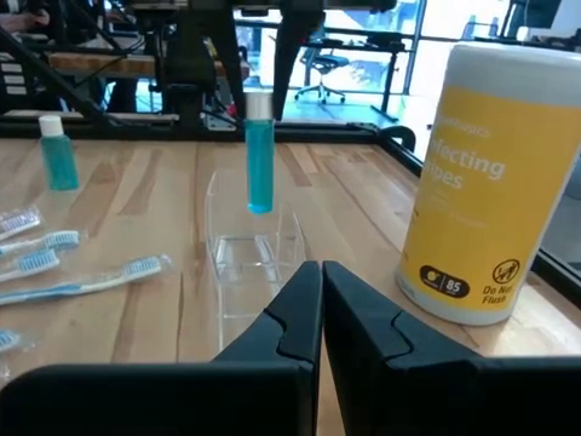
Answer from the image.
Prompt: is the spot at pixel <416, 154> nearer to camera compared to the spot at pixel <116, 314>
Response: no

Prompt: Which of the spot at pixel <27, 366> and the spot at pixel <237, 280> is at the front, depth-wise?
Response: the spot at pixel <27, 366>

Prompt: Does the camera see the spot at pixel <136, 53> at a greater distance than the spot at pixel <387, 340>?
Response: yes

